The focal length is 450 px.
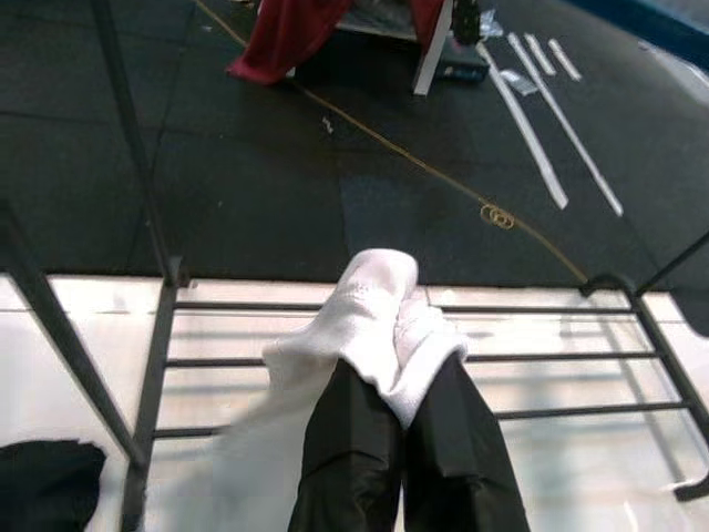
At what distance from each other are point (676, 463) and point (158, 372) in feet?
3.29

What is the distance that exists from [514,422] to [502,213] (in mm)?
571

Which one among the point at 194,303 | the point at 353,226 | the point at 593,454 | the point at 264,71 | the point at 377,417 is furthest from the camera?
the point at 264,71

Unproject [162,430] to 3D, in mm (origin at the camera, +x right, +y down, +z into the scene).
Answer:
(-276, 229, 625)

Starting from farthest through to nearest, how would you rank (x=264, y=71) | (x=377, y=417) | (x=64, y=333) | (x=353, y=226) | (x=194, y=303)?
(x=264, y=71)
(x=353, y=226)
(x=194, y=303)
(x=64, y=333)
(x=377, y=417)

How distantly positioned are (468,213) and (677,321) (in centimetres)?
60.0

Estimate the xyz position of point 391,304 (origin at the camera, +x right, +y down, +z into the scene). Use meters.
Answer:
(0.007, 0.008, 0.098)

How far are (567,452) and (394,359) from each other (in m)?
0.95

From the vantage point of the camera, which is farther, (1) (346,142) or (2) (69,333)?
(1) (346,142)

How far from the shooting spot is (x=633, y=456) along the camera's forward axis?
898 millimetres

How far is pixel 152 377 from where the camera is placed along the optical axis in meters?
0.65

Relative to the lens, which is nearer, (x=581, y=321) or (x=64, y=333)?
(x=64, y=333)

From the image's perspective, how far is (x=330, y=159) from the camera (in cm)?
119.4

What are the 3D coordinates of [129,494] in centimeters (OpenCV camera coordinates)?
(-29.2, 28.8, 56.5)

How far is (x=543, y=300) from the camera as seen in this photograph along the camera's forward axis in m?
1.08

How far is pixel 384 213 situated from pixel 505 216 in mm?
347

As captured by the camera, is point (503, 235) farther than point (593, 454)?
Yes

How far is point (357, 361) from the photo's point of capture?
0.07 m

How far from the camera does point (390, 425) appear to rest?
67mm

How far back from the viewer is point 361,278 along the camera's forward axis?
4.35 inches

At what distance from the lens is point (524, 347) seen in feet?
3.25

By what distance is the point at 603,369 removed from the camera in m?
1.01

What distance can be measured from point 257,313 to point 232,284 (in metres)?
0.08
